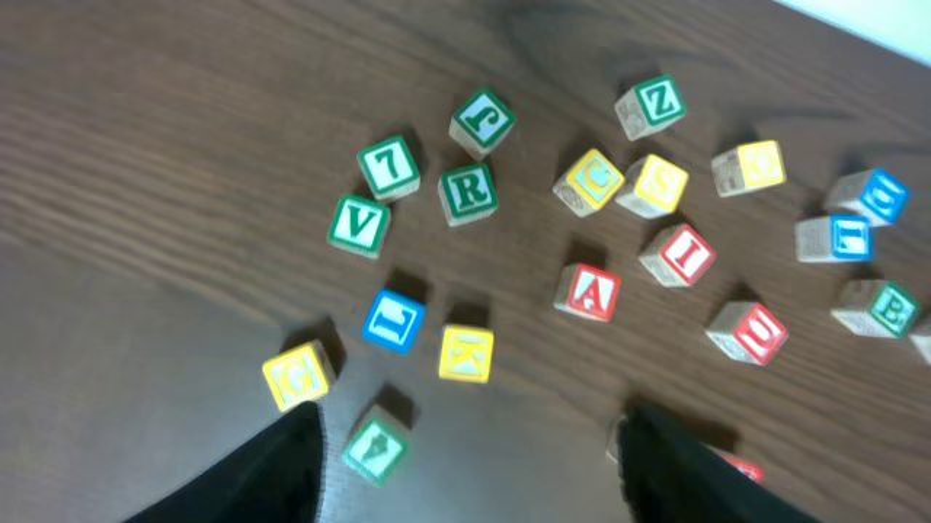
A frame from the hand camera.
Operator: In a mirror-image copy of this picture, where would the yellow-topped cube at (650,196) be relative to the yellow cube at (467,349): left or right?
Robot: left
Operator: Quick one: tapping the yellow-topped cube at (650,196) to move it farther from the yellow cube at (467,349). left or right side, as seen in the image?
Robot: left
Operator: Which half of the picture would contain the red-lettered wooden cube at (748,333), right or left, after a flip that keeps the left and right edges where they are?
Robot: right
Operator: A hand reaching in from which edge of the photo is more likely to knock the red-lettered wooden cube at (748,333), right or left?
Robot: right
